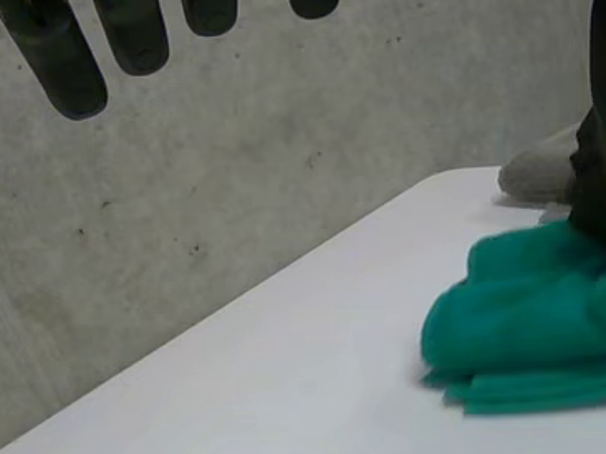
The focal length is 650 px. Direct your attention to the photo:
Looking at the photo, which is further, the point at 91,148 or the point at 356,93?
the point at 356,93

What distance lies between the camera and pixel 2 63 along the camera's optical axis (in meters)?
0.626

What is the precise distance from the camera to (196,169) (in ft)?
2.483

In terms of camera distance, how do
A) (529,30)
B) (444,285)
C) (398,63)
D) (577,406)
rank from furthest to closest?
(529,30), (398,63), (444,285), (577,406)

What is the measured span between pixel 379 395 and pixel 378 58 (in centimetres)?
59.0

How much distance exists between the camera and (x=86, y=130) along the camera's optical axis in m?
0.677

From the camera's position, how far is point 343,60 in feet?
2.946

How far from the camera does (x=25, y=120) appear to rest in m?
0.639

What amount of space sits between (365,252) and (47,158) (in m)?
0.366

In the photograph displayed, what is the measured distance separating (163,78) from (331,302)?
0.308 metres

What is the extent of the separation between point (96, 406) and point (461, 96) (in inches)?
29.16

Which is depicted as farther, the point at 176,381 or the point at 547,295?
the point at 176,381

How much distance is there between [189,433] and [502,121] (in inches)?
32.99

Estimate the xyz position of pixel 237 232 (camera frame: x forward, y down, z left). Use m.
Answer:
(0.794, 0.008, 0.078)

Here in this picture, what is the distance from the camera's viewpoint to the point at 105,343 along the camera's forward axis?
690mm

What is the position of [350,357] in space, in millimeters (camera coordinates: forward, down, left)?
(551, 112, -41)

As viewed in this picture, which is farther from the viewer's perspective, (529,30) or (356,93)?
(529,30)

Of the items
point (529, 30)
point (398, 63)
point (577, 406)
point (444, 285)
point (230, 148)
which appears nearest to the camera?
point (577, 406)

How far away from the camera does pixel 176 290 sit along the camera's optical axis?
743mm

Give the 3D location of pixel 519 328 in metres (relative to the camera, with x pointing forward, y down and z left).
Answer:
(0.421, 0.068, -0.143)

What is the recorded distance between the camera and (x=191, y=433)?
1.719ft

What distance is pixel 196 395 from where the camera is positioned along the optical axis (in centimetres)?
58.4

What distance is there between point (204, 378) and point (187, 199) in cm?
22.6
